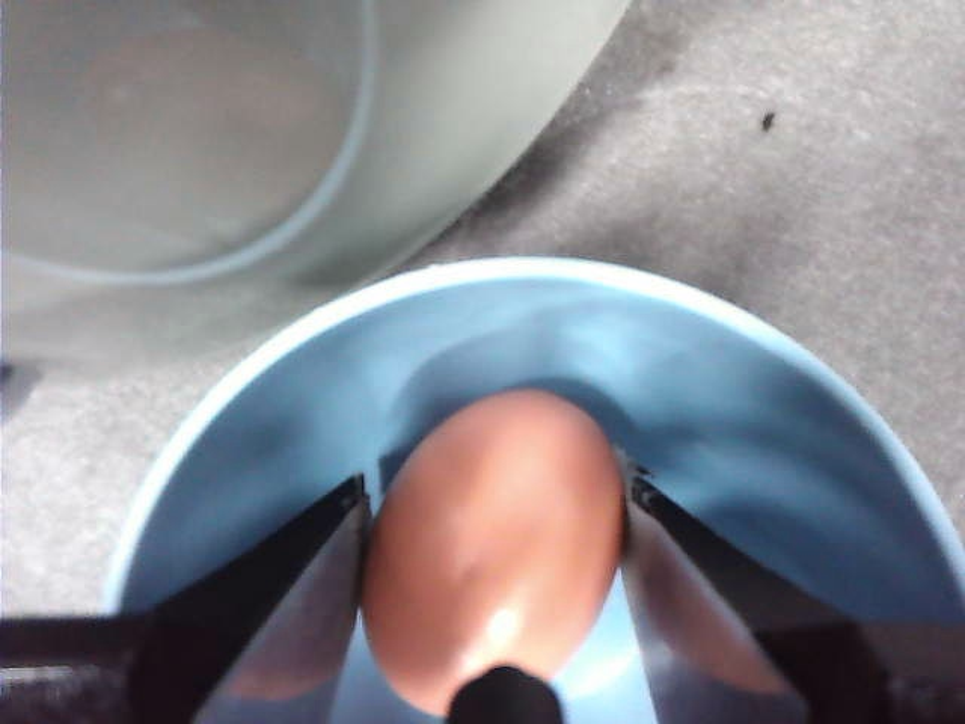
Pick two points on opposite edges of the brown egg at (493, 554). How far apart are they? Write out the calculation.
Real span ≈ 4.0 cm
Edge pixels: (383, 505), (602, 603)
Apparent span = sqrt((602 - 383)^2 + (603 - 505)^2) = 240 px
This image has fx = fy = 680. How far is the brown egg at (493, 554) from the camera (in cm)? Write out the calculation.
Distance = focal length * real span / apparent span = 680 * 4.0 / 240 = 11.3 cm
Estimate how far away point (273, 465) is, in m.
0.112
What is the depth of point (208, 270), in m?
0.149
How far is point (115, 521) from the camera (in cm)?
15.4
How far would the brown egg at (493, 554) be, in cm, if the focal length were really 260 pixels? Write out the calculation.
Distance = focal length * real span / apparent span = 260 * 4.0 / 240 = 4.3 cm
